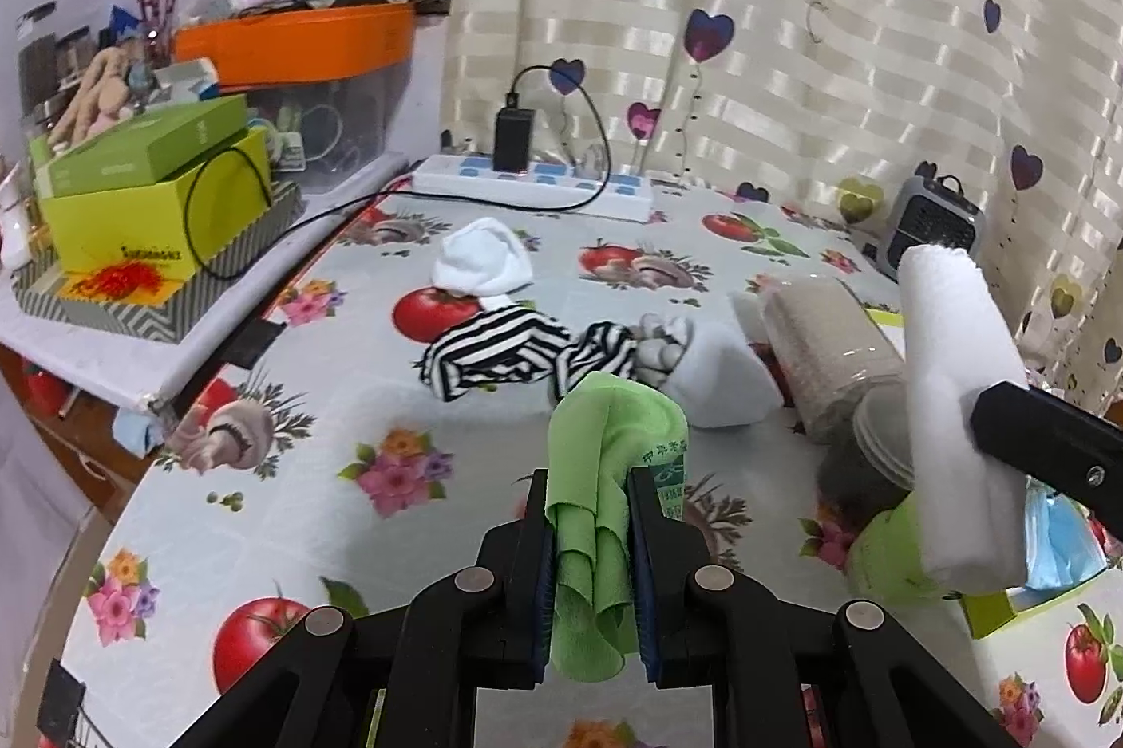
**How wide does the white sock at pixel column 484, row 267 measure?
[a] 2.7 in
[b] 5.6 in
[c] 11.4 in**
a

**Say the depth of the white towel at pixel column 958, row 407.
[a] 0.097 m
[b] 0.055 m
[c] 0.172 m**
a

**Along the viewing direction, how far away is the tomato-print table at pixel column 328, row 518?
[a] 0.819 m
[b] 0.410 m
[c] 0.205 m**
c

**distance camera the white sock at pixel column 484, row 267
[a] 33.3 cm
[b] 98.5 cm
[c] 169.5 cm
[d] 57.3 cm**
a

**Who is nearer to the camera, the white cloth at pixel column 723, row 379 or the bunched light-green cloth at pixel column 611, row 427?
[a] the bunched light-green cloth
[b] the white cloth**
a

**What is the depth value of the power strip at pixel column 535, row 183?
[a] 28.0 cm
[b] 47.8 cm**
b

